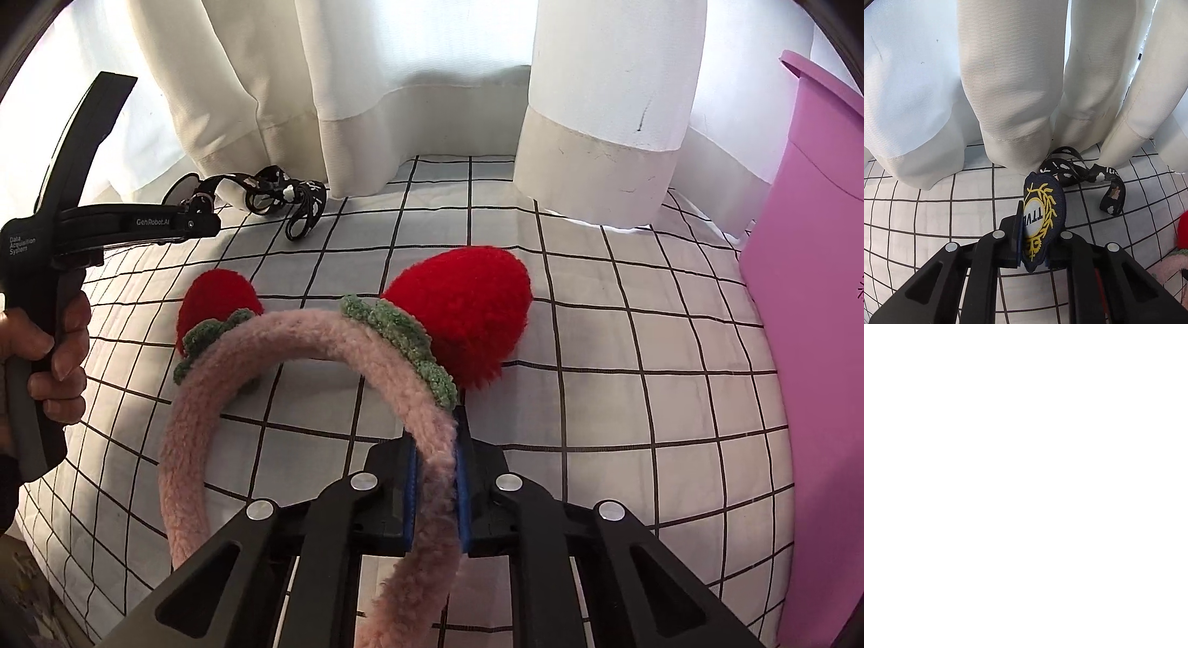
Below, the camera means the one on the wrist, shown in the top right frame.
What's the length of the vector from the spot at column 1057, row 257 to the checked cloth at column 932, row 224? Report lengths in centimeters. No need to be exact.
~14 cm
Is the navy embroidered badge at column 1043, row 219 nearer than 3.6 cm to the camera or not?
No.
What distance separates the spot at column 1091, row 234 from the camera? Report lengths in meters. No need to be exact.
Looks like 0.13 m.
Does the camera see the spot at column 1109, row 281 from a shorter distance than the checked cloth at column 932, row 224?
Yes.
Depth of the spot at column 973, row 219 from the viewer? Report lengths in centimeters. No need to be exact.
Depth: 14 cm.
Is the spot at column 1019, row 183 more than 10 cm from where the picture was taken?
Yes.
